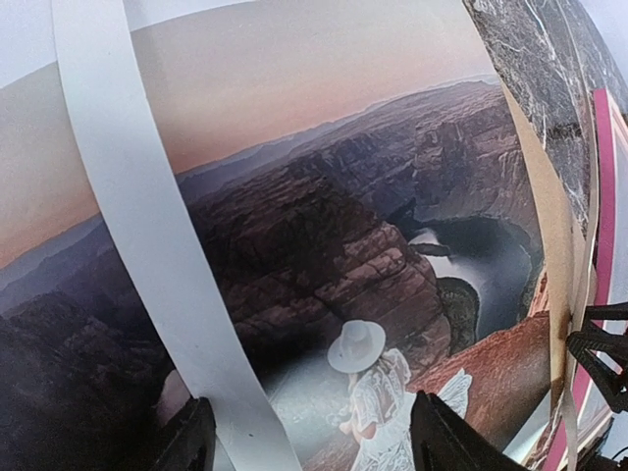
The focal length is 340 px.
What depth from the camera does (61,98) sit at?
0.244 ft

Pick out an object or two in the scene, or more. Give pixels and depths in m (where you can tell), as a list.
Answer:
- frame rail (601, 196)
- mat strip (148, 226): 0.088 m

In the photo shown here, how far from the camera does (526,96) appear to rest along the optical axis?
181 mm

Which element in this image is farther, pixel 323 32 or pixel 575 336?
pixel 575 336

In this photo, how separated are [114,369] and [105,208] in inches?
1.85

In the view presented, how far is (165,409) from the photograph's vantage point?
0.294 feet

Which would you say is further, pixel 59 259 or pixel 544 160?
pixel 544 160

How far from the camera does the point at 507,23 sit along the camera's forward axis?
17.6 centimetres

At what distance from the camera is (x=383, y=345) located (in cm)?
12.5

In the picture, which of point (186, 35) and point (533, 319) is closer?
point (186, 35)

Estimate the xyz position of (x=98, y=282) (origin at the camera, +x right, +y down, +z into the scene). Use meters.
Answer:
(-0.058, 0.013, 0.082)

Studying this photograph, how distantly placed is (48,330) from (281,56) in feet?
0.37

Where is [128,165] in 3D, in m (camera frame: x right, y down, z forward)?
(-0.050, -0.020, 0.084)

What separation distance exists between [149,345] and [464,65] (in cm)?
18.2

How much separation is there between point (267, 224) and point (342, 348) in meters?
0.05

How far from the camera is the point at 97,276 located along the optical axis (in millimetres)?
81

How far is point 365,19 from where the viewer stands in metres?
0.12

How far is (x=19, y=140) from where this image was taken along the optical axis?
2.73 inches
